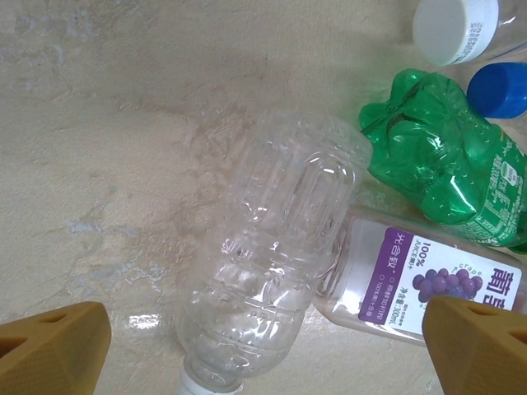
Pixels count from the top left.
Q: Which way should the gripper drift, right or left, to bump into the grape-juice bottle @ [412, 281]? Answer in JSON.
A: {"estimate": "right"}
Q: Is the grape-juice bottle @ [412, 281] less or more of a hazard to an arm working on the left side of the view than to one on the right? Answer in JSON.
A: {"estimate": "less"}
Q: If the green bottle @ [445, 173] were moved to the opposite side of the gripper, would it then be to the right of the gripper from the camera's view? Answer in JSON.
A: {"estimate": "no"}
